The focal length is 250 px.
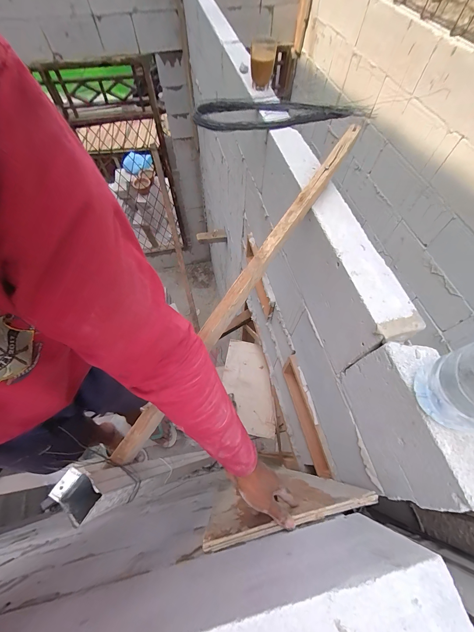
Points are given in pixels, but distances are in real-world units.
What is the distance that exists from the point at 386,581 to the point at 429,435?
0.537ft

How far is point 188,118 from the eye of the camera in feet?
7.305

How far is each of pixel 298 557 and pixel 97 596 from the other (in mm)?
285

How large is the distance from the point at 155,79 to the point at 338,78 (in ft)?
4.823

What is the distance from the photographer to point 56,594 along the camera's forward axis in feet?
1.280

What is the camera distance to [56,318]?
0.190m

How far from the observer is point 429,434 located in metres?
0.320

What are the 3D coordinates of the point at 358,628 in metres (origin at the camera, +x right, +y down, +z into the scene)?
(0.110, 0.285, 0.230)

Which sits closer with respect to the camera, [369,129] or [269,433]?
[269,433]

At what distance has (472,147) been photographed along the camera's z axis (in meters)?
0.987

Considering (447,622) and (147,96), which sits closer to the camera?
(447,622)

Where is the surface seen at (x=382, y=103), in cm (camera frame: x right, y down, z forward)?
(76.6, -112.0, 133.2)

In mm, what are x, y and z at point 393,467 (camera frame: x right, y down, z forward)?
(252, 244, 407)

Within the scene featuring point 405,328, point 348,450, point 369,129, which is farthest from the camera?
point 369,129

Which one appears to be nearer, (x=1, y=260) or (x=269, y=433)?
(x=1, y=260)

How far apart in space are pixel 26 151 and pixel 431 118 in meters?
1.565

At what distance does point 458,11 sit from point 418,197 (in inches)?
27.27

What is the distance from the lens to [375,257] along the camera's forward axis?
44.6 cm

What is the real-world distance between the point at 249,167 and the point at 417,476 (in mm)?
940

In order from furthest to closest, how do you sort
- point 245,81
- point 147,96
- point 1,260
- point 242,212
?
point 147,96 → point 242,212 → point 245,81 → point 1,260

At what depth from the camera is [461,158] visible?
1027 mm

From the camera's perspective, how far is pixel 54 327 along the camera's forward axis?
0.195 m

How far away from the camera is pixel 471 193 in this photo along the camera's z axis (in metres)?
1.040
